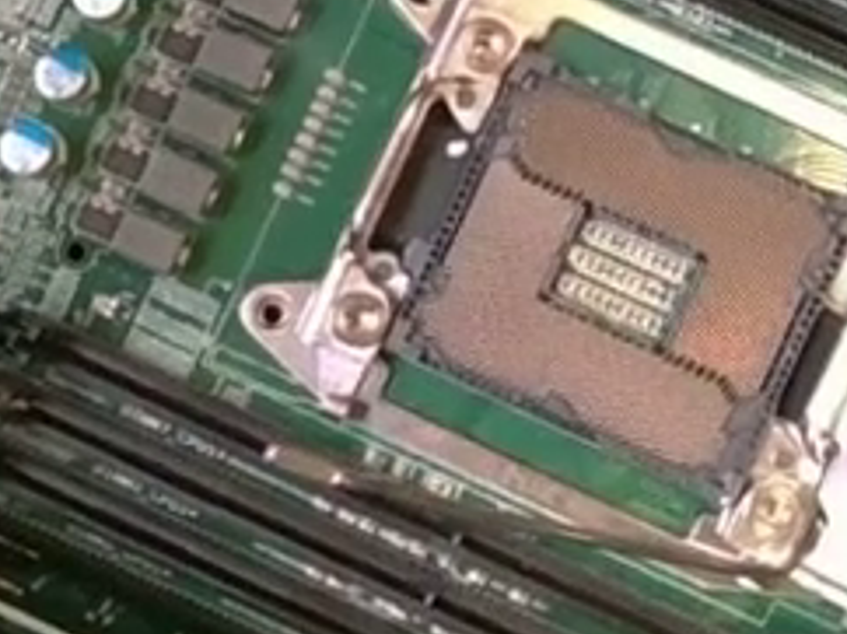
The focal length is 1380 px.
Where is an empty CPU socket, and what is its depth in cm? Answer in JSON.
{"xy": [614, 250], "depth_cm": 21.6}
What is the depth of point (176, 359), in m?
0.22
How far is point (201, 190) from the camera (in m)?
0.21
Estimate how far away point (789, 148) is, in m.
0.22
